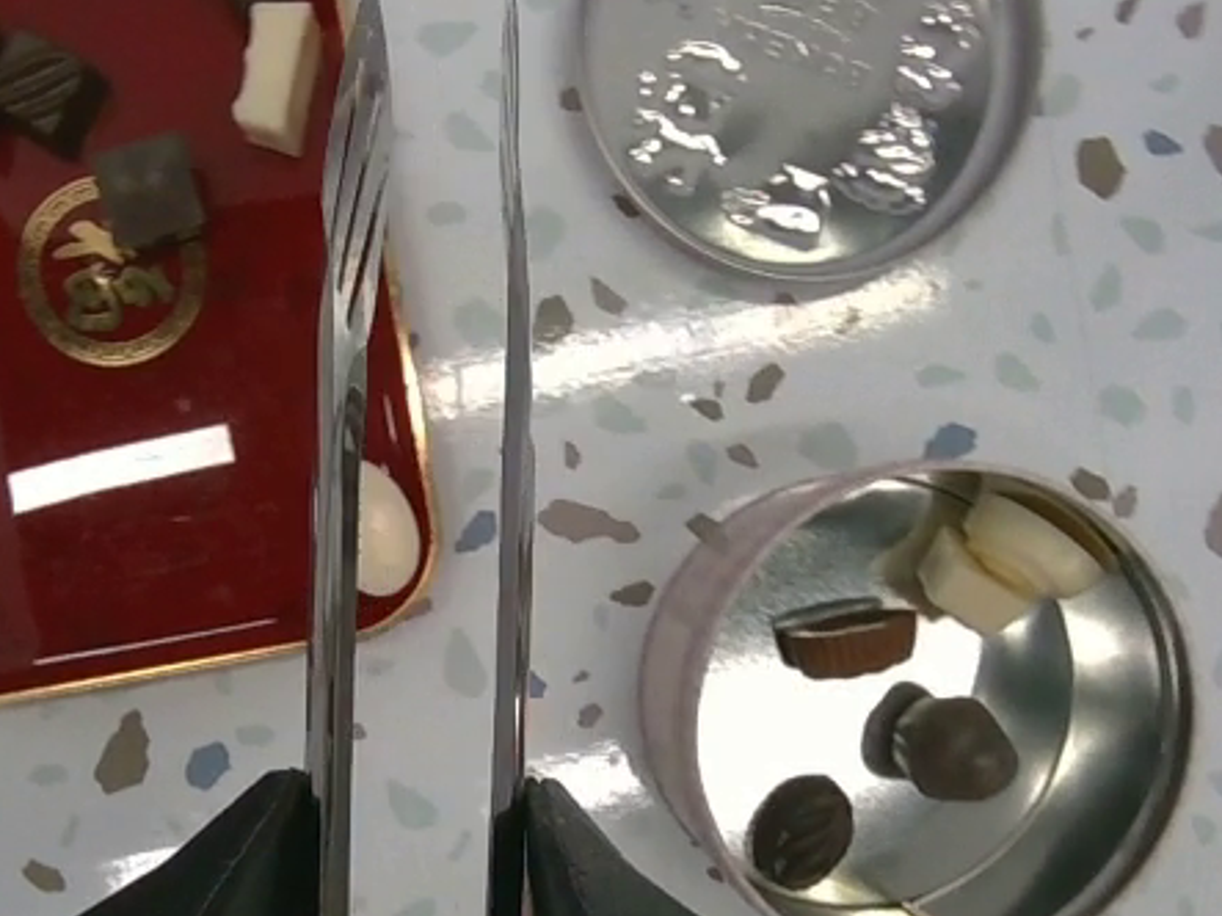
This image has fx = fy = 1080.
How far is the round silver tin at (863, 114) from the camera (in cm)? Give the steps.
Real span ≈ 13.3 cm
Edges: (586, 114), (1024, 114)
Span in pixels = 1024 − 586 = 438 px
Distance from the camera = focal length × real span / span in pixels = 1080 × 13.3 / 438 = 32.8 cm
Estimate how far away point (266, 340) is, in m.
0.319
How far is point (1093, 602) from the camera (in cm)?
30.4
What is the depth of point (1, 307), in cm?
31.5
